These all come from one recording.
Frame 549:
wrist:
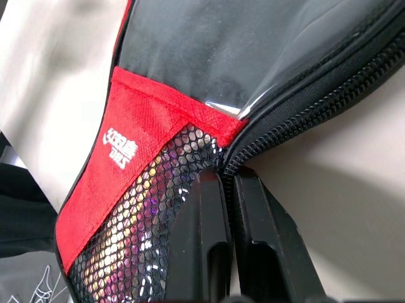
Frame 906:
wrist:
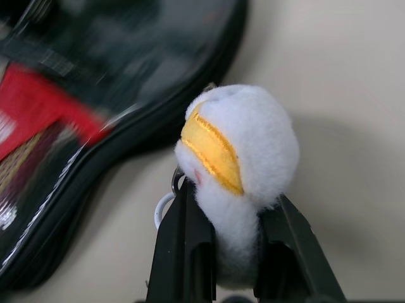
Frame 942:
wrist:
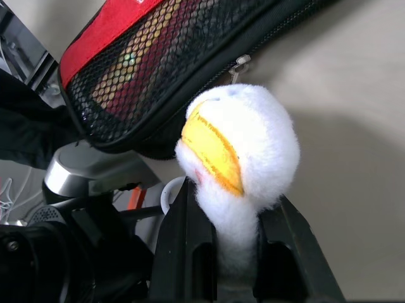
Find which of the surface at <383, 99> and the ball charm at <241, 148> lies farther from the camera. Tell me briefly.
The surface at <383, 99> is deeper.
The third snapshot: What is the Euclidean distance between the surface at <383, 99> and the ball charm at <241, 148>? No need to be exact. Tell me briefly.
It's about 4 inches.
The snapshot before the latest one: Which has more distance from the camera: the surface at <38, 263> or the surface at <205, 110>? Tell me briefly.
The surface at <38, 263>, it's more distant.
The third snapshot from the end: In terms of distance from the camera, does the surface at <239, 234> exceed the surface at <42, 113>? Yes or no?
no
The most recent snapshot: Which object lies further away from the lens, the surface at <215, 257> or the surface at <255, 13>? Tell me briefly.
The surface at <255, 13> is further.
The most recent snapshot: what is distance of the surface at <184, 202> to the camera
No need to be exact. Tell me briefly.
The surface at <184, 202> sits about 3 inches away.
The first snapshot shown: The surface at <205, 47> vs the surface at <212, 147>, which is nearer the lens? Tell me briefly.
That would be the surface at <212, 147>.
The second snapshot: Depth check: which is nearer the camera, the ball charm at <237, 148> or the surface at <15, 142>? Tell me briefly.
The closer one is the ball charm at <237, 148>.
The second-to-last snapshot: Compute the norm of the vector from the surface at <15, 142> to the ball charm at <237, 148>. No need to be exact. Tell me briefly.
approx 6 inches
